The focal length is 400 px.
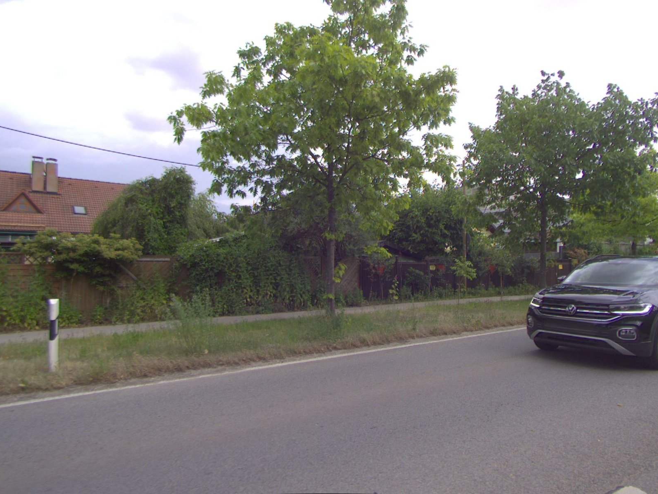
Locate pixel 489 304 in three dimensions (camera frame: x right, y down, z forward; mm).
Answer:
(4610, 1584, 11601)

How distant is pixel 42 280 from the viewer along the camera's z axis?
1126 cm

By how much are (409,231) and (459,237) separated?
2756 mm

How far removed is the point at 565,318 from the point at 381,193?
642cm

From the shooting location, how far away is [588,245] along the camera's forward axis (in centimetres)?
2827

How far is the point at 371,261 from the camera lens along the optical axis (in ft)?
54.9

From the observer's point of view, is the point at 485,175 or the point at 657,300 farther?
the point at 485,175

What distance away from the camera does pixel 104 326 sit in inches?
402

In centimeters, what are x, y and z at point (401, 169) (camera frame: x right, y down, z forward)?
(171, -176, 963)

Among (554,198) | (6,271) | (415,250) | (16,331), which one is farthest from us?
(415,250)

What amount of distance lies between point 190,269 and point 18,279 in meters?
4.49

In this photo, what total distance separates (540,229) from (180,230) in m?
13.4

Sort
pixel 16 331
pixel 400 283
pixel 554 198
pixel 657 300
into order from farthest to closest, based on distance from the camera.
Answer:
1. pixel 400 283
2. pixel 554 198
3. pixel 16 331
4. pixel 657 300

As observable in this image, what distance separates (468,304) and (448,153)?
450 cm

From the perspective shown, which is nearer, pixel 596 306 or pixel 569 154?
pixel 596 306

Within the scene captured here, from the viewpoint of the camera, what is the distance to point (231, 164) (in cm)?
1084

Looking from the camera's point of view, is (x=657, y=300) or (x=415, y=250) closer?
(x=657, y=300)

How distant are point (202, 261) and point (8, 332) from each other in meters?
5.36

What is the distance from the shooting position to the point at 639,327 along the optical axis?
5.76 metres

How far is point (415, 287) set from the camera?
18.7 metres

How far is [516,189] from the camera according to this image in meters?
15.4

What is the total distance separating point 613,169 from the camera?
12.7m

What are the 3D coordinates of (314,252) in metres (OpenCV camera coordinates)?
(-0.58, 0.21, 16.02)
